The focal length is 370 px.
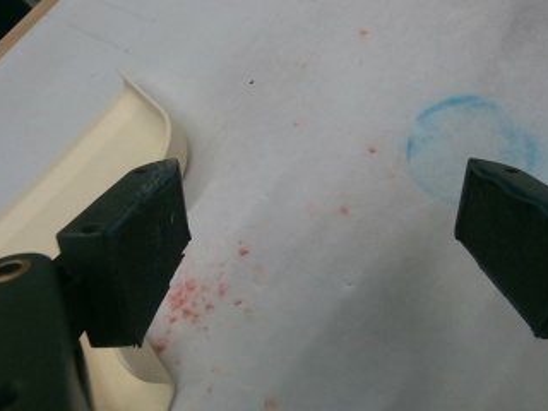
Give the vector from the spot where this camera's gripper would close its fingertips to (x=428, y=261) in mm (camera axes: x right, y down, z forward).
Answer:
(41, 24, 19)

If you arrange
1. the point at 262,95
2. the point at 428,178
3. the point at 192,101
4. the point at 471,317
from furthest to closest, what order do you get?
the point at 192,101, the point at 262,95, the point at 428,178, the point at 471,317

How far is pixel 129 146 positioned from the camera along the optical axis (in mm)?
219

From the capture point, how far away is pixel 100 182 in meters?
0.215

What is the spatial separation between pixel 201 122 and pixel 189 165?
0.089ft

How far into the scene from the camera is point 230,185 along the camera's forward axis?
17.8 cm

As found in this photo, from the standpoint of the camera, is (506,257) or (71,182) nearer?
(506,257)

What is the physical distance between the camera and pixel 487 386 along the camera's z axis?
4.11 inches

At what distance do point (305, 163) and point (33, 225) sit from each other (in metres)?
0.164

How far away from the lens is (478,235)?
0.300 ft

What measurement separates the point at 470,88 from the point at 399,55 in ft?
0.126

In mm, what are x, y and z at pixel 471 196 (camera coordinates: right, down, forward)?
(51, -2, 92)

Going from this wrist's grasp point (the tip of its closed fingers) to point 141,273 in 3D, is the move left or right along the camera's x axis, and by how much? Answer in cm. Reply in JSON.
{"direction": "left", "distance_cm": 4.2}

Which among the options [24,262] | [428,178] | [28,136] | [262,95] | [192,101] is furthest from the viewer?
[28,136]

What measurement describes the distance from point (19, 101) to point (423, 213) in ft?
1.027

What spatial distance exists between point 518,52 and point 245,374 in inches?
6.62

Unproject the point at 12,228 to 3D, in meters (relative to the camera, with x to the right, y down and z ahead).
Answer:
(-0.151, 0.013, 0.228)

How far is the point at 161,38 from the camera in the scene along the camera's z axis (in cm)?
26.1

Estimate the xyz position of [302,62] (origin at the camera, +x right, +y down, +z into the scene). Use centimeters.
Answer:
(1.5, -7.5, 19.5)

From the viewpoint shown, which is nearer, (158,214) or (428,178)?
(158,214)

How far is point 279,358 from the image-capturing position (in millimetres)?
134

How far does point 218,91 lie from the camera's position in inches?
8.34

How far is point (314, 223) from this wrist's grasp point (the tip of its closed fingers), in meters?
0.046

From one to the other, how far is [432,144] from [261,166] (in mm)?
76

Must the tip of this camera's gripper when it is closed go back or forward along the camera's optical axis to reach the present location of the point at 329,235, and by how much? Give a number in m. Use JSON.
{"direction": "forward", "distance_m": 0.039}

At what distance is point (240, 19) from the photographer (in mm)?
234
